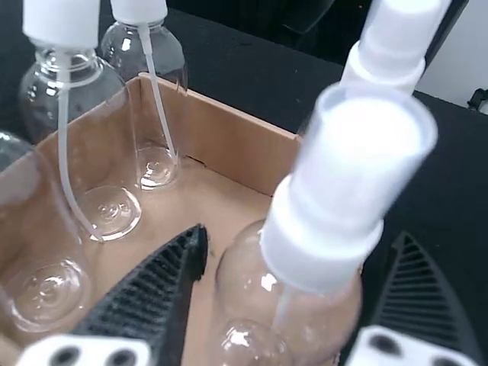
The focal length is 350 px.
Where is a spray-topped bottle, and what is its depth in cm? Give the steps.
Location: (386, 57)
Endpoints: (364, 28), (425, 51)
Apparent size = sqrt((425 - 364)^2 + (51 - 28)^2) = 65 px
True size ≈ 1.9 cm
Distance = focal length * true size / apparent size = 350 * 1.9 / 65 = 10.2 cm
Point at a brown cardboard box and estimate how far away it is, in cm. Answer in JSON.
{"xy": [241, 155], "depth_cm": 20.7}
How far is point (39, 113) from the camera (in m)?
0.129
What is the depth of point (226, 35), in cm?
32.3
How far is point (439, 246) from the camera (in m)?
0.221
